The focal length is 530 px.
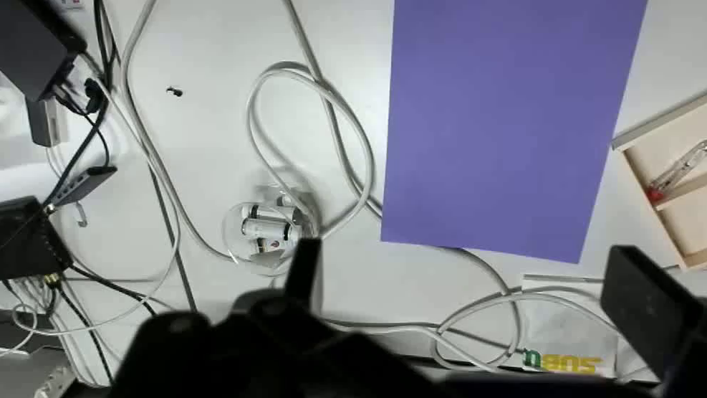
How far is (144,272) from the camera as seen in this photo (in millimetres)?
900

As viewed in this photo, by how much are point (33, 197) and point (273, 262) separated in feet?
1.431

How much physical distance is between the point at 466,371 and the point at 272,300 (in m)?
0.747

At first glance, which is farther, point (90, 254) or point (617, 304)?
point (90, 254)

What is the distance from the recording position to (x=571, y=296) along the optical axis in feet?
2.249

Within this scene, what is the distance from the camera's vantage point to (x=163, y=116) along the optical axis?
74.3 centimetres

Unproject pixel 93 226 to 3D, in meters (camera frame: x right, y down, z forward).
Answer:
(-0.429, 0.045, 0.881)

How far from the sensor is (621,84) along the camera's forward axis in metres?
0.561

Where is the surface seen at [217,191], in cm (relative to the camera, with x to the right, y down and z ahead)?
(-19.9, -1.0, 77.5)

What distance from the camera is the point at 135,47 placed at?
70.6 cm

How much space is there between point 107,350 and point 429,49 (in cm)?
85.0

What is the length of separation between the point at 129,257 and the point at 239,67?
0.412 meters

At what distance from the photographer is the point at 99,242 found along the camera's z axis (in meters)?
0.896

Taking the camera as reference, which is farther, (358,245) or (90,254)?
(90,254)

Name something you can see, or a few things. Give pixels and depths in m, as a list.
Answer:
- screwdriver (704, 148): 0.560 m

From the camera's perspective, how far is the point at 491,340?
0.761 metres

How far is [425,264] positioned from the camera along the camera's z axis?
0.730 m

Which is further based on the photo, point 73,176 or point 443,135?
point 73,176
